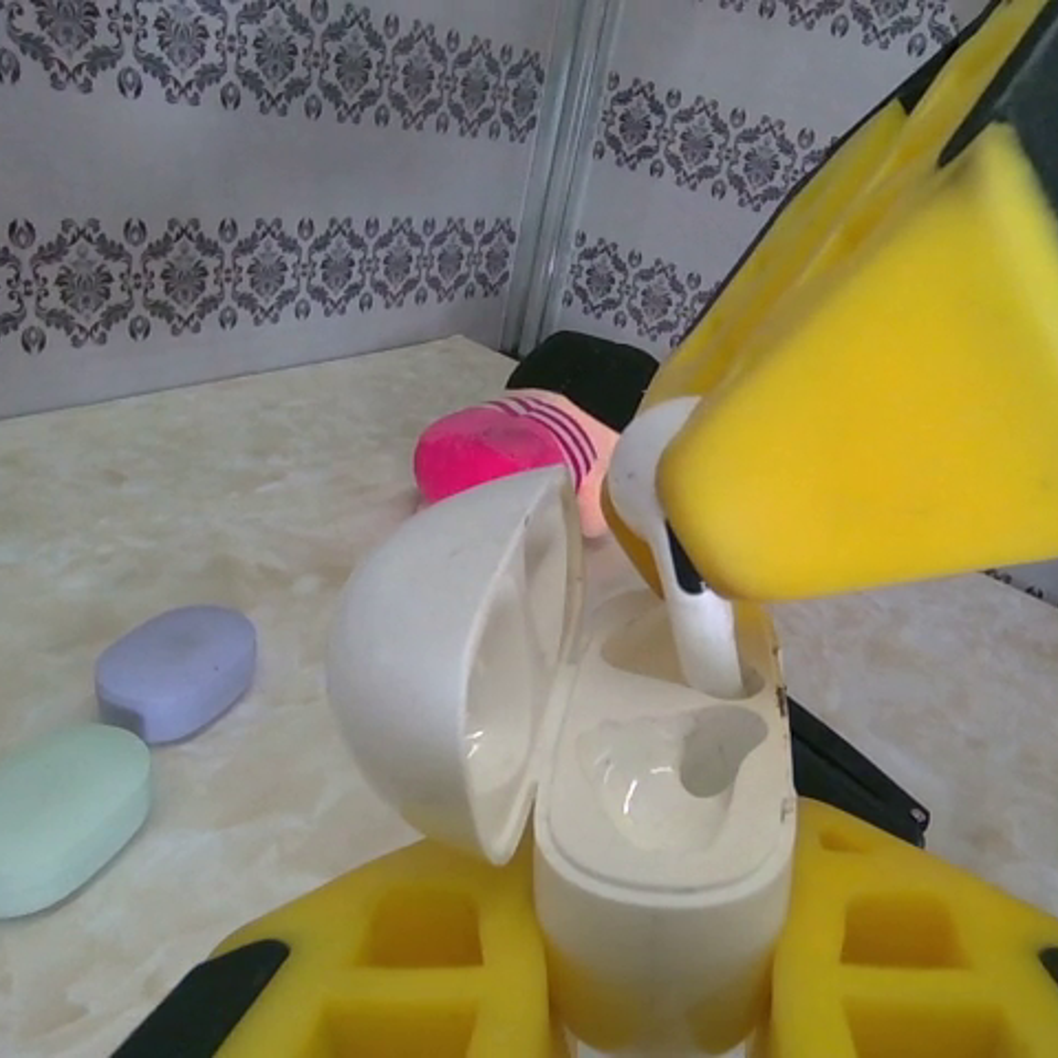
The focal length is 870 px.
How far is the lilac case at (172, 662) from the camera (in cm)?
32.4
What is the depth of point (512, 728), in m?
0.070
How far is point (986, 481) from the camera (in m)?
0.066
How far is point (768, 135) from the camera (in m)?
0.680
